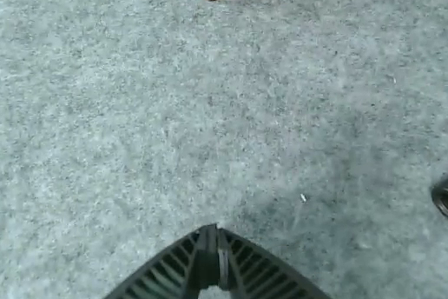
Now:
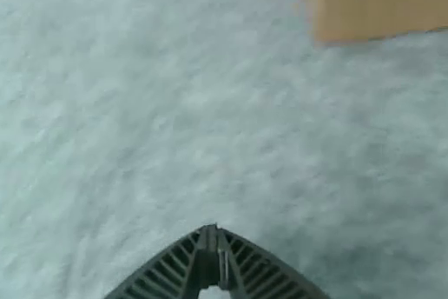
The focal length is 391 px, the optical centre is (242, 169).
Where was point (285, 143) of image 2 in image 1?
[186, 109]
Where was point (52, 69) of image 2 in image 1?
out of view
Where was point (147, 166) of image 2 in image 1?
[44, 158]
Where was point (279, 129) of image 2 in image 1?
[178, 95]
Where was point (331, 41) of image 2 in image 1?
out of view
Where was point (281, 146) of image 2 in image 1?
[183, 112]
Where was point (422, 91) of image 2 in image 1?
[313, 35]
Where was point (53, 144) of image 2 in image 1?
out of view
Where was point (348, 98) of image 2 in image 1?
[243, 53]
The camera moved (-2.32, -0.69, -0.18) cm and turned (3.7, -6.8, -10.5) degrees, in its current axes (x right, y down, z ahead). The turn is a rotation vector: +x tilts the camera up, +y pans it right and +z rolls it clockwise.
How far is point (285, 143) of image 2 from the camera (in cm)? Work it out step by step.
Same point in image 1: (186, 109)
Lens distortion: small
With the camera's turn undone = (186, 109) rotated by (-3.7, 6.8, 10.5) degrees = (242, 130)
Parallax in x = 242 - 285 = -43 px
Pixels from centre = 242 - 242 = 0 px
Depth = (focal length * move right - pixels from centre * move ahead) / parallax = (391 * (-2.32) - 0 * (-0.18)) / (-43) = (-907.12 - 0) / (-43) = -907.12 / (-43) = 21.1 cm
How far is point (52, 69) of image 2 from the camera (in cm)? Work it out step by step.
Same point in image 1: out of view, so can't triangulate
Depth: about 25.3 cm
